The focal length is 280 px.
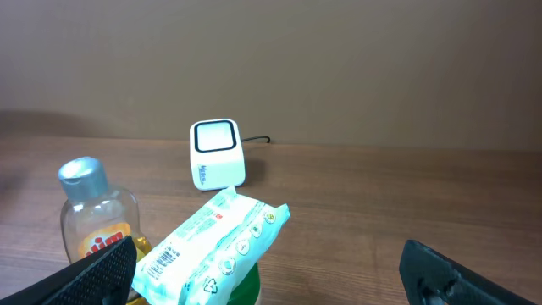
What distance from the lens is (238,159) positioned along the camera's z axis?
45.6 centimetres

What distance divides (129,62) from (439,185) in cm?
66.5

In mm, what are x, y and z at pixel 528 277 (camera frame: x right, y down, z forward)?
(275, 133, 289)

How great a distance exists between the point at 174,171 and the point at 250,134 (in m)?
0.193

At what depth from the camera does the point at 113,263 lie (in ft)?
0.268

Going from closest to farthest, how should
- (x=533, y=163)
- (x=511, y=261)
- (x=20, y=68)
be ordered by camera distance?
(x=511, y=261) → (x=533, y=163) → (x=20, y=68)

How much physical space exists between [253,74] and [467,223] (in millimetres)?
447

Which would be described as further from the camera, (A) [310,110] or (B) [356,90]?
(A) [310,110]

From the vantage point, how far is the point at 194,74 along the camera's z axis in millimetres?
597

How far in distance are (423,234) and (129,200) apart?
0.347 m

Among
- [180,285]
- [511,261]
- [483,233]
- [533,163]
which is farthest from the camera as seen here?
[533,163]

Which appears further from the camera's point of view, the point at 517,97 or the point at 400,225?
the point at 517,97

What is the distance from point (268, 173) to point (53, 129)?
2.054 ft

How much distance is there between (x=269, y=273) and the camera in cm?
30.9

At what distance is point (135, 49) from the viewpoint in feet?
1.944

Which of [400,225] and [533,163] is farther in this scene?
[533,163]

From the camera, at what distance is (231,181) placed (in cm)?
46.7

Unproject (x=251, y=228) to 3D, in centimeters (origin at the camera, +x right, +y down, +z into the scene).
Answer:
(-1.3, 5.9, 21.1)

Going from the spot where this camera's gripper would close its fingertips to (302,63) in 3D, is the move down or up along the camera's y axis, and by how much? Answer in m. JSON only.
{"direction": "up", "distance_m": 0.211}

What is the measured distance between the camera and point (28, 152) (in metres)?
0.650

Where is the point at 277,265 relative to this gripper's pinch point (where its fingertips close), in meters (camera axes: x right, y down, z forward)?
(0.011, 0.097, 0.222)

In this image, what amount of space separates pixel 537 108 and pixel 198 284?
664mm

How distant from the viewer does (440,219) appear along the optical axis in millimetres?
377

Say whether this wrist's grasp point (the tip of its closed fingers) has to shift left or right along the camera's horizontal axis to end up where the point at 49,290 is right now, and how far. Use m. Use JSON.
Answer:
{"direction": "left", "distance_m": 0.048}

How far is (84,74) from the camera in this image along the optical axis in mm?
643

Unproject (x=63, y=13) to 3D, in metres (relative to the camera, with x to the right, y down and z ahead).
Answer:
(-0.439, -0.297, 0.582)

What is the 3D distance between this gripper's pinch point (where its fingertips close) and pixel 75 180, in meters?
0.179
